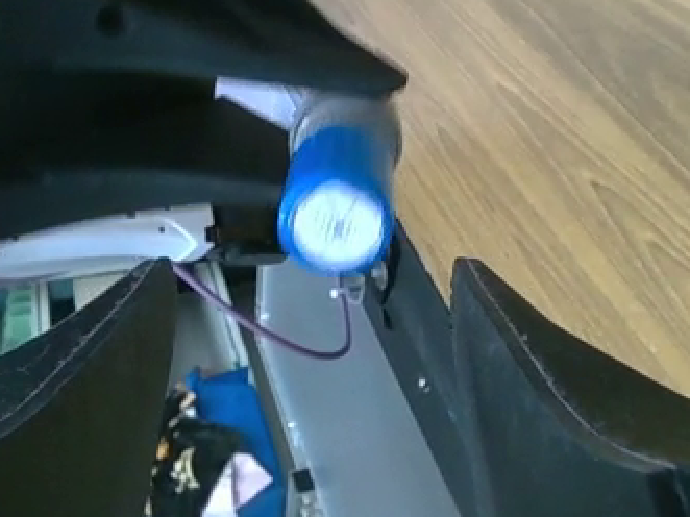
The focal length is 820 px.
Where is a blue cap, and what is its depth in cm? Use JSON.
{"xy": [336, 213], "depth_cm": 19.1}
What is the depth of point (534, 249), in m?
0.455
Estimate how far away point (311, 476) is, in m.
1.039
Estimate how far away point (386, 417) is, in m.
0.732
